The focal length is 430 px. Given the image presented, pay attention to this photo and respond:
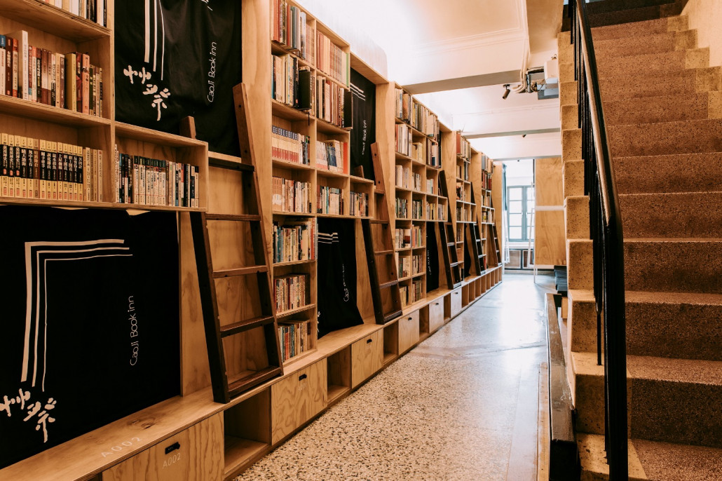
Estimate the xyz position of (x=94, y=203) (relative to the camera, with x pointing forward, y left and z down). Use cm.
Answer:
(165, 101, -14)

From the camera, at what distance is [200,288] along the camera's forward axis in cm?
218

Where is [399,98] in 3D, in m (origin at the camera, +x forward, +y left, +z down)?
(4.60, -0.41, -1.50)

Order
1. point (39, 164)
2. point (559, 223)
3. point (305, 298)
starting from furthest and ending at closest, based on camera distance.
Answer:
point (559, 223) > point (305, 298) > point (39, 164)

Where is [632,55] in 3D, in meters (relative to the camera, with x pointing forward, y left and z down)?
(3.33, -2.08, -1.42)

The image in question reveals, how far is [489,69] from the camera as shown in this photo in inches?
190

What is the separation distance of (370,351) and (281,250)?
136 cm

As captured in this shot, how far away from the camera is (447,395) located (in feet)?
10.8

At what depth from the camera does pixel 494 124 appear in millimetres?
8055

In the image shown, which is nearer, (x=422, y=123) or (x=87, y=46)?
(x=87, y=46)

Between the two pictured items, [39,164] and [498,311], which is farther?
[498,311]

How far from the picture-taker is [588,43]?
1842mm

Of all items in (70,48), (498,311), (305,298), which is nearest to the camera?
(70,48)

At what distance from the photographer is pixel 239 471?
87.4 inches

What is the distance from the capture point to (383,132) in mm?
4379

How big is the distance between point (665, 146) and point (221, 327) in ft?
8.77

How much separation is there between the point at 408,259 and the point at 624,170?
265 centimetres

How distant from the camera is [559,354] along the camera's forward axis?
2170mm

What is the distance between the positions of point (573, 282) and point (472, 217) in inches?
253

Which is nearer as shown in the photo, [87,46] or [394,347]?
[87,46]

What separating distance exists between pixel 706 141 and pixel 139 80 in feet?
9.81

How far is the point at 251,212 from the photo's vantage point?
2.58 m

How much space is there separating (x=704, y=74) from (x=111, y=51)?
11.2 ft
